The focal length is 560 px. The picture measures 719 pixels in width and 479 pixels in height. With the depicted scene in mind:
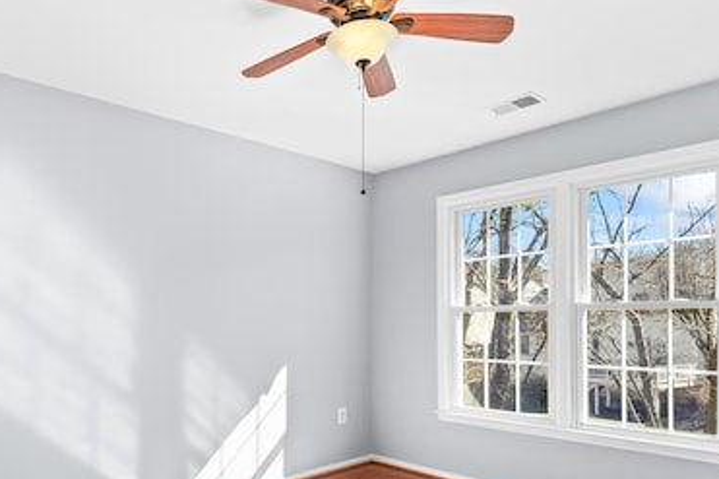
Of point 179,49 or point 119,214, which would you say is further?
point 119,214

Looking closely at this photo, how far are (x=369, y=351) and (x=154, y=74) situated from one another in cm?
293

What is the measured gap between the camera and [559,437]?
3.77 metres

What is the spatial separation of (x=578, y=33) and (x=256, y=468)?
3.26 m

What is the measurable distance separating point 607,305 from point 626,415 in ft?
2.26

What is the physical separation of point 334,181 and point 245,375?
71.2 inches

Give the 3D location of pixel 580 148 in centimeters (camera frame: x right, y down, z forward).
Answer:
(139, -57, 392)

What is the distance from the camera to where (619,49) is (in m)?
3.02

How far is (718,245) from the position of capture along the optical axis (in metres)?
3.38

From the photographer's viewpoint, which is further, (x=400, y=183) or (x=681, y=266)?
(x=400, y=183)

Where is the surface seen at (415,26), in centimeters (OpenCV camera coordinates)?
(19, -76, 214)

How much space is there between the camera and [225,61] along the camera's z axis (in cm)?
285

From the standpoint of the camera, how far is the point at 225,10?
2406 millimetres

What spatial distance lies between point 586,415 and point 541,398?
0.31 m

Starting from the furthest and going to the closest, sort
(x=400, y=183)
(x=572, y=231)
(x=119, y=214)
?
(x=400, y=183) → (x=572, y=231) → (x=119, y=214)

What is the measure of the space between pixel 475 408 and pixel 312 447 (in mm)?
1286

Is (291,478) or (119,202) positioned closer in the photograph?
(119,202)

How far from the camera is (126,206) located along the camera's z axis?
327 cm

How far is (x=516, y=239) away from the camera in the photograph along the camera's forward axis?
4.28m

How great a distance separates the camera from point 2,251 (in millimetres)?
2692

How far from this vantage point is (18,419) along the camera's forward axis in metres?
2.64

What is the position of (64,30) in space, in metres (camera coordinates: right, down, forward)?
(-1.35, -0.95, 2.48)

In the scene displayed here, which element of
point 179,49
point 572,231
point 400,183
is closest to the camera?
point 179,49
